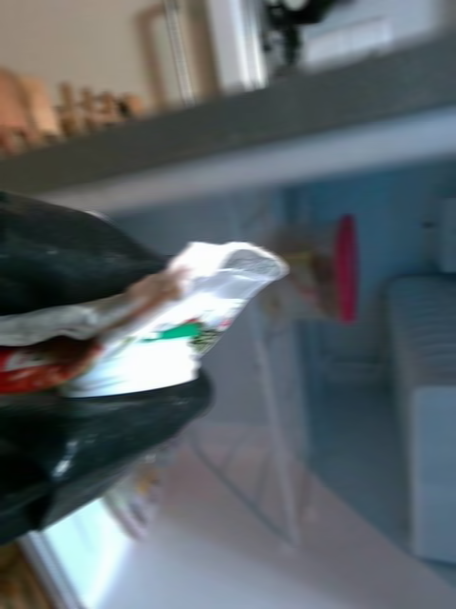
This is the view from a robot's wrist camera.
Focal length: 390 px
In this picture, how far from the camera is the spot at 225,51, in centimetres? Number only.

50.2

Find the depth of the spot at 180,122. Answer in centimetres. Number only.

15.8

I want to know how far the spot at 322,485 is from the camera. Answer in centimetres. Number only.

43.3

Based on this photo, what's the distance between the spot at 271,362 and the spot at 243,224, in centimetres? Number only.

13.1

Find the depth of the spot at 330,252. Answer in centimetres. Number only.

26.9

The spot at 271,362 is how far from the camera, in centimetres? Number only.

34.0

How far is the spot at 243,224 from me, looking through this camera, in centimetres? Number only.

26.8

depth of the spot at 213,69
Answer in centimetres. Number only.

51.8

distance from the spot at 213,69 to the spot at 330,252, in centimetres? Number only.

38.7

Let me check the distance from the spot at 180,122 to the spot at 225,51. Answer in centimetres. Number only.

43.1

